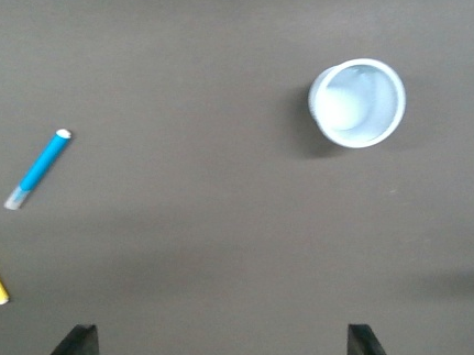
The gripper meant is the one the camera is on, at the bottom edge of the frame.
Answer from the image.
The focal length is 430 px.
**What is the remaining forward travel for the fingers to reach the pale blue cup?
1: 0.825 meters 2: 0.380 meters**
2

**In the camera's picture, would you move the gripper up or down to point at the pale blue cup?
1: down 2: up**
2

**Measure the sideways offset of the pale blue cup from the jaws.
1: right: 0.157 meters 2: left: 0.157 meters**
1

